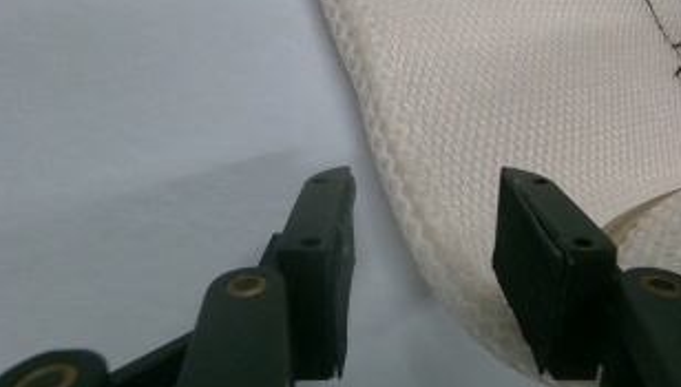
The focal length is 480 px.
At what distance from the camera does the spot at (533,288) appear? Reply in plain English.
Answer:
Measured from the camera, the spot at (533,288) is 0.080m away.
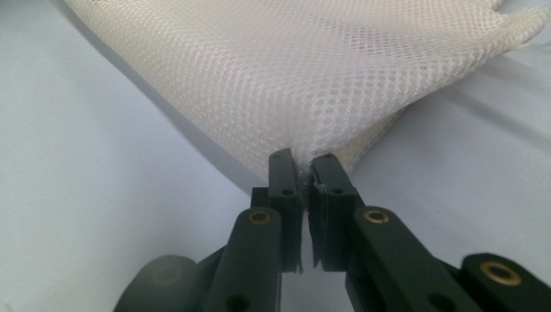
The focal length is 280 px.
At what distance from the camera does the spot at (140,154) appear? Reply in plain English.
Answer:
Measured from the camera, the spot at (140,154) is 0.150m away.
